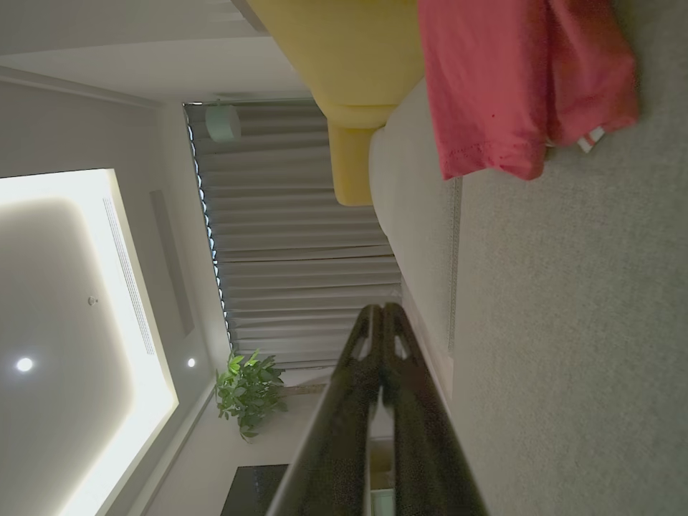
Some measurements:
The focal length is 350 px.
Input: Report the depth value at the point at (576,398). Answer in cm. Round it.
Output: Estimated at 16 cm.
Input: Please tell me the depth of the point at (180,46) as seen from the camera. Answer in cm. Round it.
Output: It's 177 cm away.
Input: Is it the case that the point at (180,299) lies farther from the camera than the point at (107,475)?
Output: Yes
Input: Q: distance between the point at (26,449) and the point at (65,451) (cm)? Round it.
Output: Estimated: 31 cm.
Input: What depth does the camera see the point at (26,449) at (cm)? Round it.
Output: Somewhere near 209 cm.
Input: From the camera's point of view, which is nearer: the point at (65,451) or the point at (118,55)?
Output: Pretty sure it's the point at (118,55).
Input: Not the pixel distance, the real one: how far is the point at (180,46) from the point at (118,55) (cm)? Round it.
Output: Around 36 cm.
